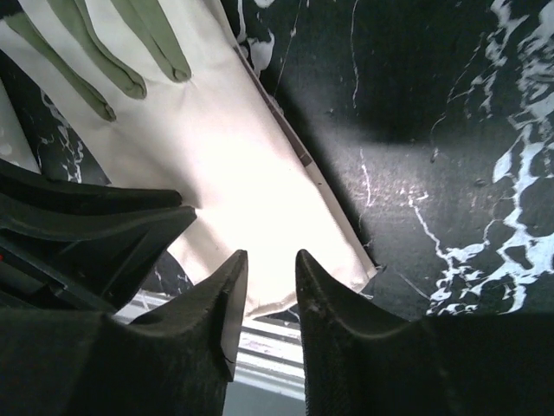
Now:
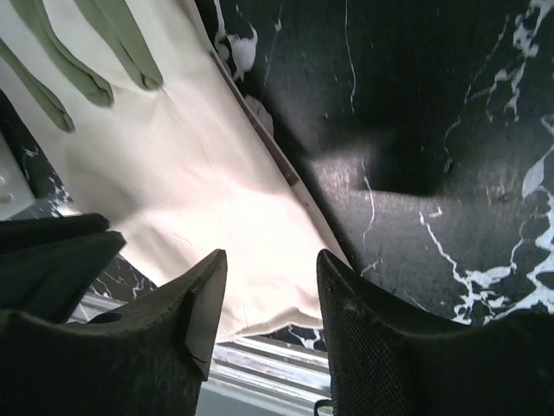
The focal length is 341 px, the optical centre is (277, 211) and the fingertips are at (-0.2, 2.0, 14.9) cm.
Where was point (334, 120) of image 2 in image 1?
[338, 115]
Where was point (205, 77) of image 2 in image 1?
[230, 69]
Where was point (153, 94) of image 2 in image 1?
[182, 86]
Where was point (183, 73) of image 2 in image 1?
[211, 65]
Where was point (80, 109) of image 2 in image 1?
[118, 101]
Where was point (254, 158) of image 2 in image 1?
[273, 141]
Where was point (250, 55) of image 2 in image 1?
[267, 56]
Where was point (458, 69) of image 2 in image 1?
[443, 75]
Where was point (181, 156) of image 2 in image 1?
[208, 141]
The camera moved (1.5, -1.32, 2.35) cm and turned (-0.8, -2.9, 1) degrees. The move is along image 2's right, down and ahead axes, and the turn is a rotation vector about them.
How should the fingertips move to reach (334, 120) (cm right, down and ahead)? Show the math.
In image 1: (338, 115)
Lens distortion: small
With the camera's turn undone = (338, 115) rotated by (0.8, 2.9, -1) degrees = (355, 108)
Shift in x = 355 − 334 = 21 px
Pixels from centre = 355 − 277 = 78 px
Depth = (focal length × move right − pixels from centre × move ahead) / shift = (341 × 1.5 − 78 × 2.35) / 21 = (511.5 − 183.3) / 21 = 328.2 / 21 = 15.6 cm
Right of the camera = (x − centre x) × depth / focal length = (334 − 277) × 15.6 / 341 = 2.6 cm
Down from the camera = (y − centre y) × depth / focal length = (120 − 211) × 15.6 / 341 = -4.2 cm
Offset = (right, down, depth) − fingertips = (2.6, -4.2, 15.6) − (-0.2, 2.0, 14.9) = (2.8, -6.2, 0.7) cm
If I closed now, would that point be between the fingertips? no
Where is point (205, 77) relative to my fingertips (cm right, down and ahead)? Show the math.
In image 1: (230, 69)
Lens distortion: small
With the camera's turn undone = (230, 69) rotated by (0.8, 2.9, -1) degrees = (245, 65)
Shift in x = 245 − 205 = 40 px
Pixels from centre = 245 − 277 = -32 px
Depth = (focal length × move right − pixels from centre × move ahead) / shift = (341 × 1.5 − (-32) × 2.35) / 40 = (511.5 − (-75.2)) / 40 = 586.7 / 40 = 14.7 cm
Right of the camera = (x − centre x) × depth / focal length = (205 − 277) × 14.7 / 341 = -3.1 cm
Down from the camera = (y − centre y) × depth / focal length = (77 − 211) × 14.7 / 341 = -5.8 cm
Offset = (right, down, depth) − fingertips = (-3.1, -5.8, 14.7) − (-0.2, 2.0, 14.9) = (-2.9, -7.8, -0.2) cm
If I closed now, would that point be between the fingertips? no
